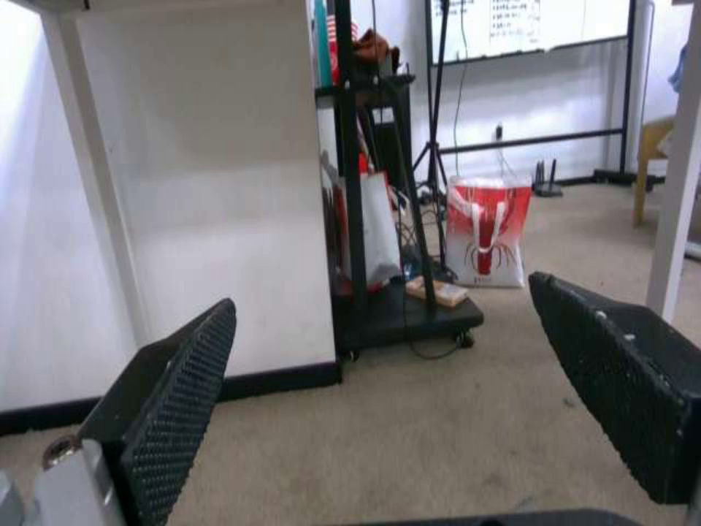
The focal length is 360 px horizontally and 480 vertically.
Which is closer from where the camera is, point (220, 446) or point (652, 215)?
point (220, 446)

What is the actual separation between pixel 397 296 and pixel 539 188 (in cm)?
224.9

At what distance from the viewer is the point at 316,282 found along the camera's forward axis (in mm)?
862

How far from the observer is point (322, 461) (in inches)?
27.88

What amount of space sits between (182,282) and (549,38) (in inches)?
107.53

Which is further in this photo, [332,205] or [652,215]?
[652,215]

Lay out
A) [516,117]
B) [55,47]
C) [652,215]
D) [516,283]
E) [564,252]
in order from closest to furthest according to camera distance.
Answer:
[55,47]
[516,283]
[564,252]
[652,215]
[516,117]

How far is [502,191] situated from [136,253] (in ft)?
3.762

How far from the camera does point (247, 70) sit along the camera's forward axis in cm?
74.9

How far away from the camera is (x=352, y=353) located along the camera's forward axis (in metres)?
1.006

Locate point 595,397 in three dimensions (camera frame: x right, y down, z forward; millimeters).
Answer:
(63, 25, 91)

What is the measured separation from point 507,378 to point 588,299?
85.8 cm

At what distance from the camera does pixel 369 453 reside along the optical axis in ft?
2.341

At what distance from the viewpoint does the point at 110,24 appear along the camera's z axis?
2.325 feet

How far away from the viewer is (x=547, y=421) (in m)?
0.733

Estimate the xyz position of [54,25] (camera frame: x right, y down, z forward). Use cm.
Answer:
(-55.1, -34.0, 65.1)

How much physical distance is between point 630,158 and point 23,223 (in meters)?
3.556

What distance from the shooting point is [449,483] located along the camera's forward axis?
2.066ft

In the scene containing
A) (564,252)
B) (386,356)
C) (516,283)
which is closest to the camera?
(386,356)

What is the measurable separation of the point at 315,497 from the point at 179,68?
697 millimetres

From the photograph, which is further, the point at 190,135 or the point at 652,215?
the point at 652,215

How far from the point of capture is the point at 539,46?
2480 millimetres

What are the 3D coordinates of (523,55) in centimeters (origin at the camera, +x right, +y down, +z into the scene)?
(123.6, -114.2, 251.3)
